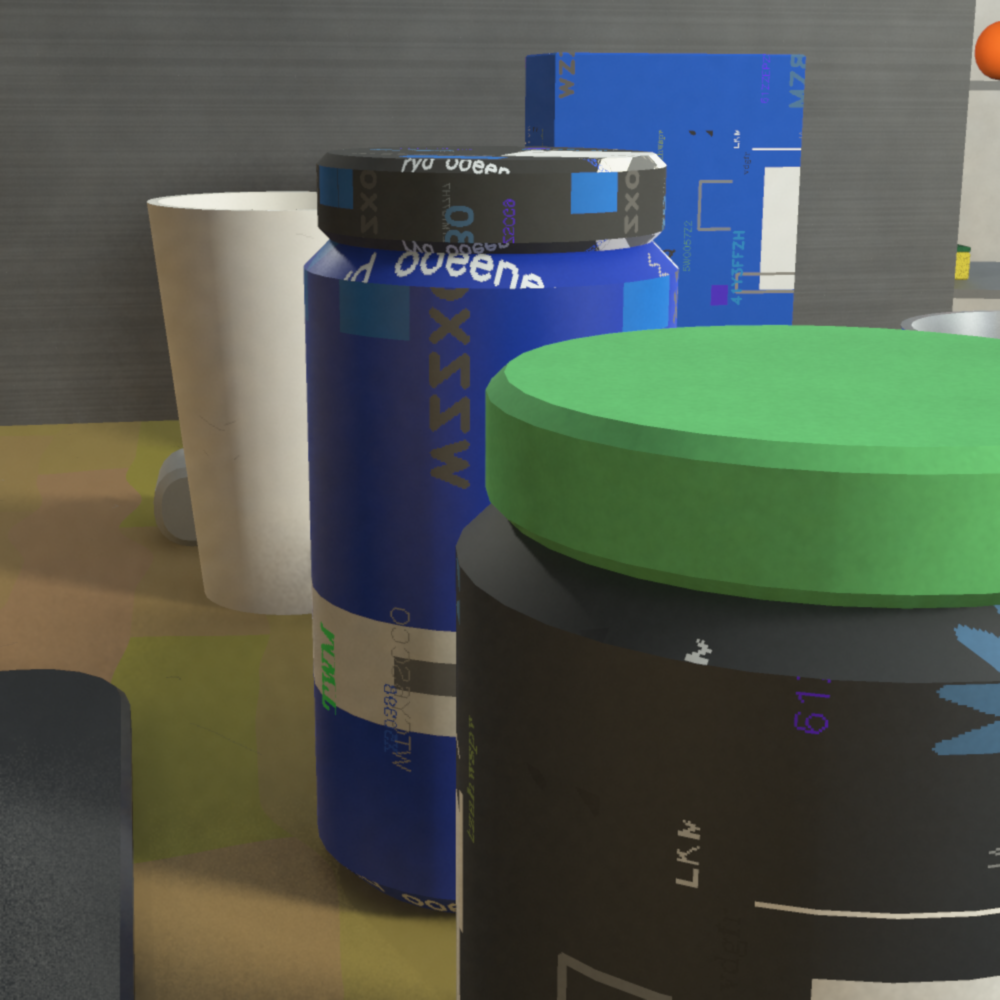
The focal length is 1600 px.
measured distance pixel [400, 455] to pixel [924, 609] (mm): 137
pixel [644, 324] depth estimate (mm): 272
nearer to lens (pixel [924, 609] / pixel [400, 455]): pixel [924, 609]
